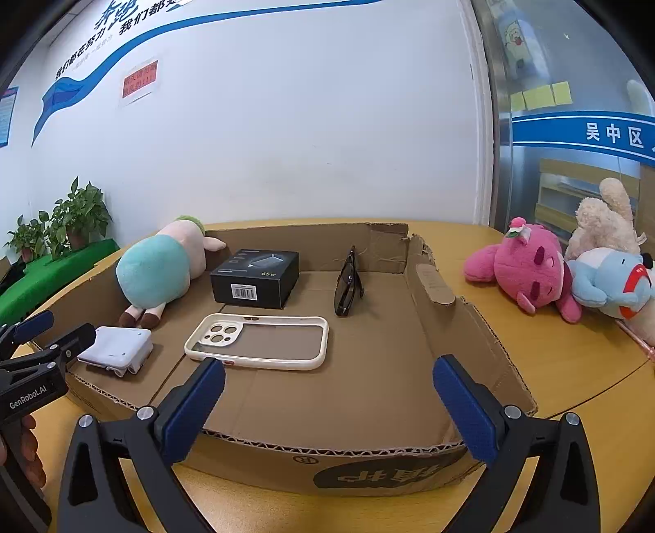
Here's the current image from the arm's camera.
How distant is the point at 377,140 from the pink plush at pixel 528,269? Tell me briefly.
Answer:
Around 669 millimeters, point to point.
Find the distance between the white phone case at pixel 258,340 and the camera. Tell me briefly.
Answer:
Roughly 257 millimeters.
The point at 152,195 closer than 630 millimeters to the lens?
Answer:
no
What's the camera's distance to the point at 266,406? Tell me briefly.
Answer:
Maybe 180 millimeters.
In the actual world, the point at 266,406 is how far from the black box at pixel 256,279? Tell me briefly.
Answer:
165 millimeters or so.
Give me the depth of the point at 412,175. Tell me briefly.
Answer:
About 781 millimeters.
